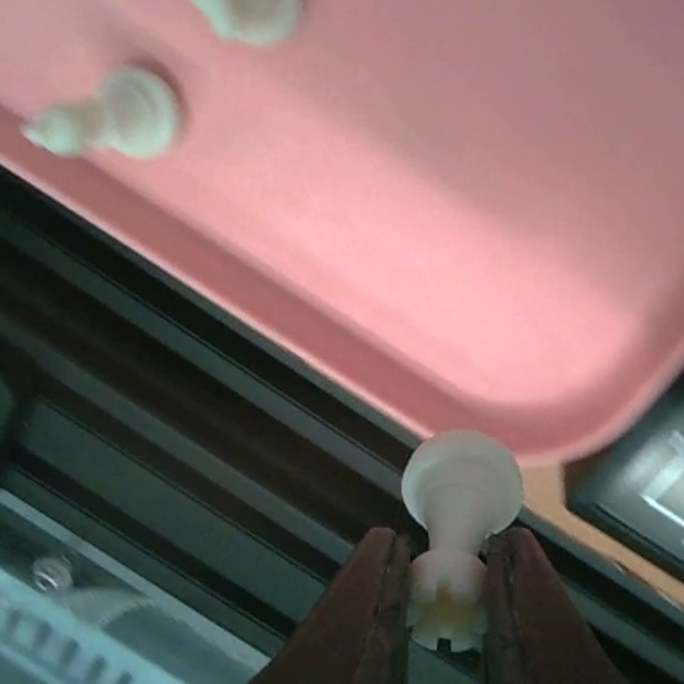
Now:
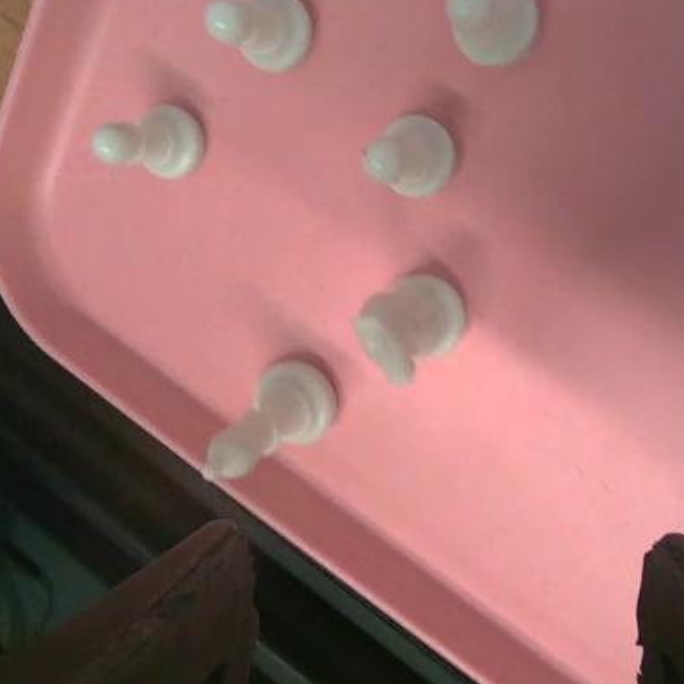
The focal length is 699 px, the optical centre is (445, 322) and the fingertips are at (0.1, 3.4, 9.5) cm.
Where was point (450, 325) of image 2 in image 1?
out of view
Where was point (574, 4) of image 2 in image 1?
out of view
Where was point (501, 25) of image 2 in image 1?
out of view
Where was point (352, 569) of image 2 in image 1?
[208, 279]
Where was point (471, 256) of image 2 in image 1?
out of view
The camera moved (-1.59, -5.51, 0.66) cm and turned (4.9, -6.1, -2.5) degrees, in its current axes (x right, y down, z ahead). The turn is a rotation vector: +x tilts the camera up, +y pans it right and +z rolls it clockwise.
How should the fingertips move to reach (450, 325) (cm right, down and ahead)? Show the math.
Same point in image 1: out of view, so can't triangulate
Estimated depth ~ 14.3 cm
Right of the camera = (x - centre x) * depth / focal length = (450 - 445) * 14.3 / 699 = 0.1 cm
Down from the camera = (y - centre y) * depth / focal length = (325 - 322) * 14.3 / 699 = 0.1 cm
From the fingertips = (right, down, depth) - fingertips = (0.1, 0.1, 14.3) - (0.1, 3.4, 9.5) = (0.0, -3.3, 4.8) cm
Between the fingers? no
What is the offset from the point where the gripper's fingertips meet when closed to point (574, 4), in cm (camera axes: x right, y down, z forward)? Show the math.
Same point in image 1: out of view, so can't triangulate
Estimated depth ~ 12.5 cm
Right of the camera = (x - centre x) * depth / focal length = (574 - 445) * 12.5 / 699 = 2.3 cm
Down from the camera = (y - centre y) * depth / focal length = (4 - 322) * 12.5 / 699 = -5.7 cm
From the fingertips = (right, down, depth) - fingertips = (2.3, -5.7, 12.5) - (0.1, 3.4, 9.5) = (2.2, -9.1, 3.0) cm
Between the fingers? no
